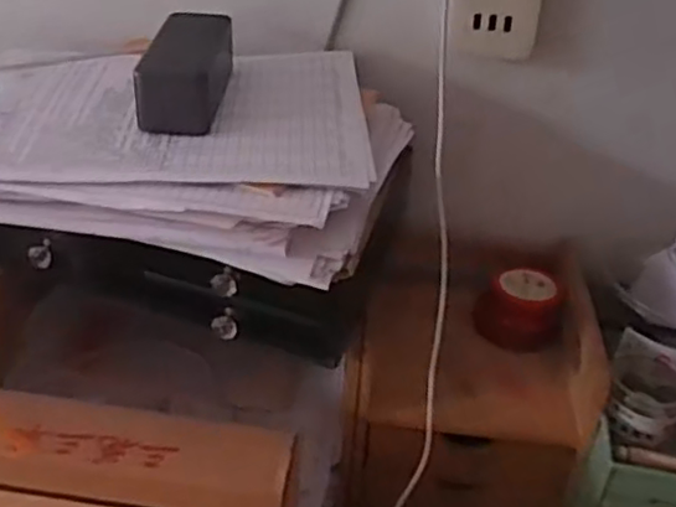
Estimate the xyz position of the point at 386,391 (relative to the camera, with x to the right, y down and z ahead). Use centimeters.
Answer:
(4.0, 11.6, 67.5)

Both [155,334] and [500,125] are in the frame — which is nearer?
[500,125]

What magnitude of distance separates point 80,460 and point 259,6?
367mm

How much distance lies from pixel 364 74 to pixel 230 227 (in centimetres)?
25.1

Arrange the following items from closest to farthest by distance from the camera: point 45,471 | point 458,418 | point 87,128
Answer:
point 45,471 → point 87,128 → point 458,418

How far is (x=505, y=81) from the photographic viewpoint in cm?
63.0

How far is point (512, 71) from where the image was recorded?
2.049ft

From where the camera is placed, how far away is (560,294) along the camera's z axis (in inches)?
27.12

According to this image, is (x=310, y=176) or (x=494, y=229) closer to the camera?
(x=310, y=176)

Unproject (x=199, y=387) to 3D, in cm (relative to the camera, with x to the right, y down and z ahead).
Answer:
(-13.2, 12.5, 73.8)

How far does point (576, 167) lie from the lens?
2.236 ft

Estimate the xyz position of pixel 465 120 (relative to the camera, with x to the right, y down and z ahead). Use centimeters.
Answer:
(10.7, -11.3, 64.9)

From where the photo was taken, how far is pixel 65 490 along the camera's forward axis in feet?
1.533

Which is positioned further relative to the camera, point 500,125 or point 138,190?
point 500,125

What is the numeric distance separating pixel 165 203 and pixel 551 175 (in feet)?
1.178

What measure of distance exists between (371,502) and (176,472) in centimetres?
24.2

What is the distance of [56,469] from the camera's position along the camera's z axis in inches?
19.07

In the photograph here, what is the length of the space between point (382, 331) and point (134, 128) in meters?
0.283

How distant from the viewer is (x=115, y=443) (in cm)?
51.9

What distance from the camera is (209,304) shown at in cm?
56.5

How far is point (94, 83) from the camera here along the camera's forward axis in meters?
0.606

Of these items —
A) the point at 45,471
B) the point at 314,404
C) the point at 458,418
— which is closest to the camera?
the point at 45,471

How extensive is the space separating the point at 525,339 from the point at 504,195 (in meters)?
0.128
